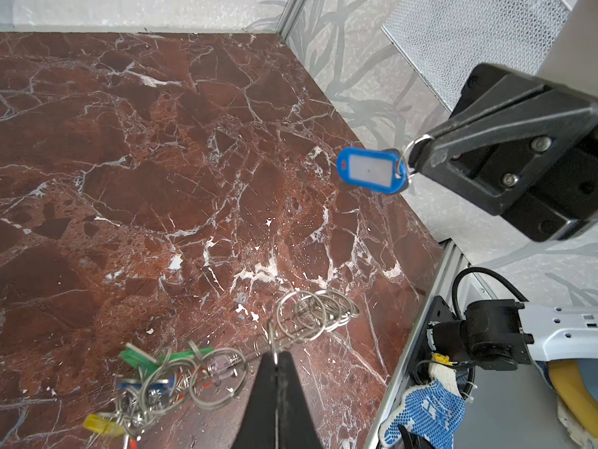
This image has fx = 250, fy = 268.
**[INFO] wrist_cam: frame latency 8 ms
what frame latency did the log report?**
8 ms

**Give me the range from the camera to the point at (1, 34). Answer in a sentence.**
From where the picture was taken, the point at (1, 34) is about 296 mm away.

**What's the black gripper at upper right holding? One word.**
keyring

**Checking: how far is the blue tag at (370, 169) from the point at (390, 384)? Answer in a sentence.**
The distance of the blue tag at (370, 169) from the point at (390, 384) is about 393 mm.

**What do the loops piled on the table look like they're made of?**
Shiny metal

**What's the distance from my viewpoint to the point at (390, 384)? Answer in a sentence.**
The camera sees the point at (390, 384) at a depth of 418 mm.

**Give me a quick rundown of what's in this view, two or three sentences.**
A reddish-brown tabletop with pale veins has a pile of metal rings and colored tags near the bottom, with dark gripper fingers reaching in from the bottom edge. At the upper right, a black gripper holds a ring with a blue tag. Part of a white and black robot arm shows at the lower right, beside a blue and white patterned item.

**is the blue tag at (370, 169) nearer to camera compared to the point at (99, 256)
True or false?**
true

